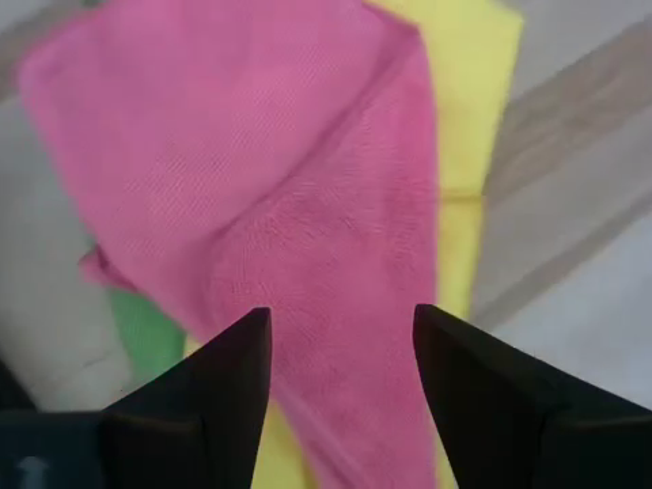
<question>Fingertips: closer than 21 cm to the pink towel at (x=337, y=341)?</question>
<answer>yes</answer>
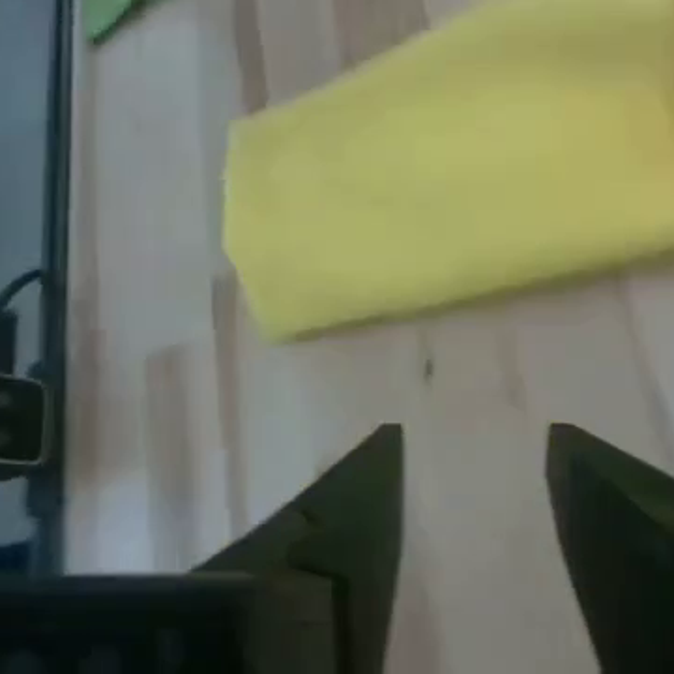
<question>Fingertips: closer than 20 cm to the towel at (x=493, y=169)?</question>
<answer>yes</answer>
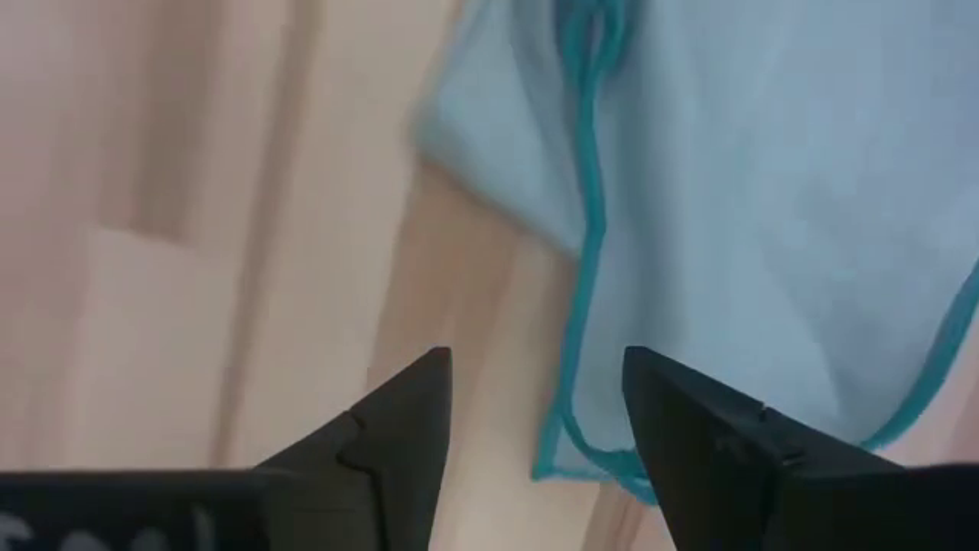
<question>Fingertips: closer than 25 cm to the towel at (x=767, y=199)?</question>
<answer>yes</answer>
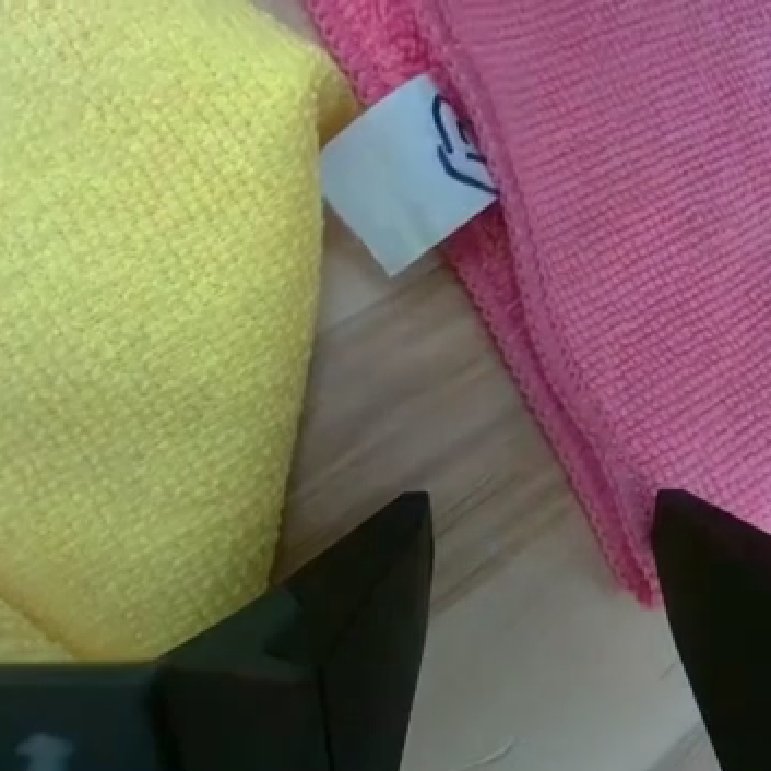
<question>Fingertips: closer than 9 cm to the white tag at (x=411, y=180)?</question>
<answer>yes</answer>
